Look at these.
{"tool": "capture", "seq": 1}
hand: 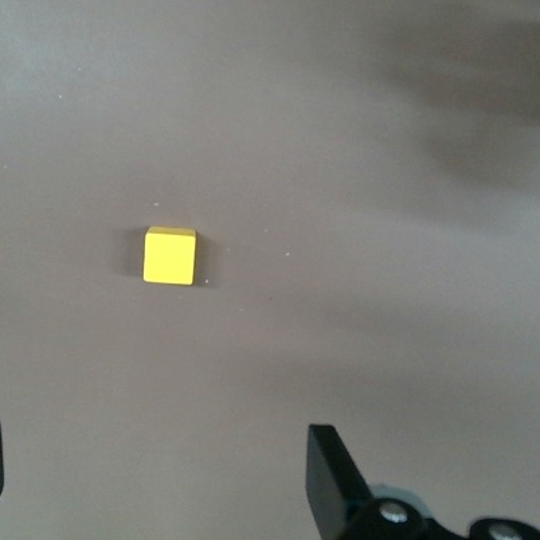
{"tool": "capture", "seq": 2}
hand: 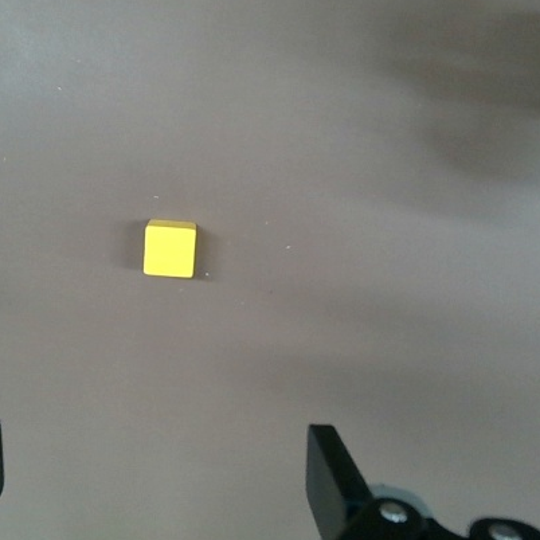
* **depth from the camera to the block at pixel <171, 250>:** 52 cm
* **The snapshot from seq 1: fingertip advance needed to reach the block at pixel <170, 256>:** 36 cm
